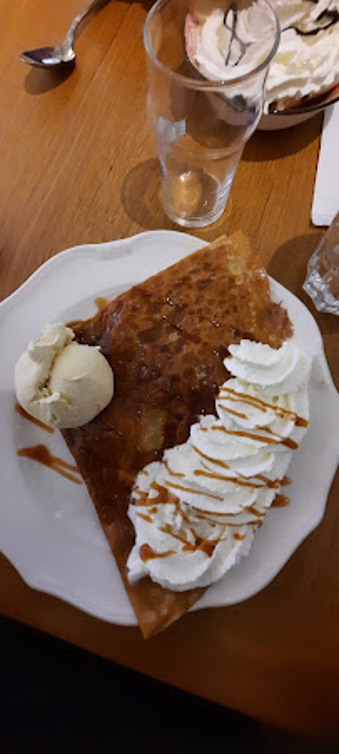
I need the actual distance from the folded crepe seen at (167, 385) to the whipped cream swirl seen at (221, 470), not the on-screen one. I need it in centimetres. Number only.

7.3

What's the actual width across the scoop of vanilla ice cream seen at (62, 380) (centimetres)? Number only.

5.9

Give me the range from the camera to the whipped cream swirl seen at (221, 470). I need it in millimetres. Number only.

540

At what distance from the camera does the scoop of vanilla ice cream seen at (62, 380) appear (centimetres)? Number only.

55.2

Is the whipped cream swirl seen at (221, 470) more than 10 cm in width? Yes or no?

No.

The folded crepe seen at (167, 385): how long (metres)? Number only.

0.267

